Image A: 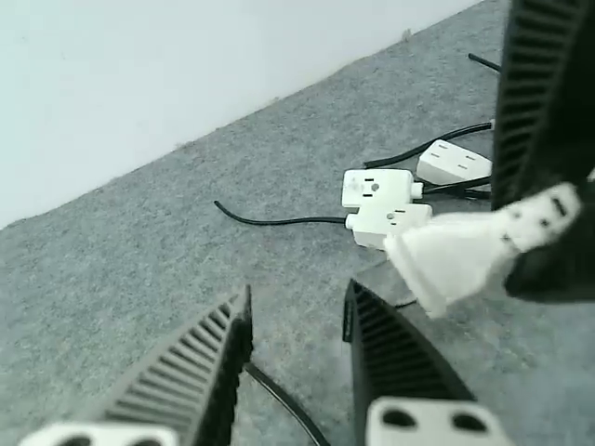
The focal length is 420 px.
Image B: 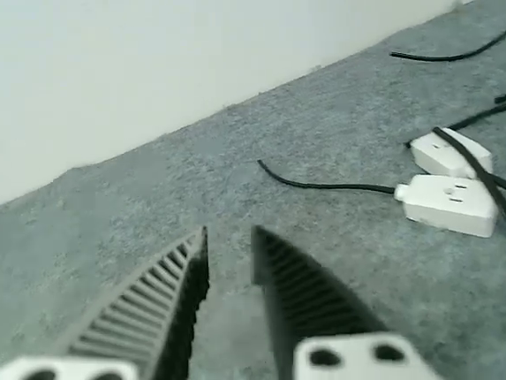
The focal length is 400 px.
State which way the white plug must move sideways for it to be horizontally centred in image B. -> Left.
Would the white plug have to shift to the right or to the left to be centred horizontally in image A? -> Left.
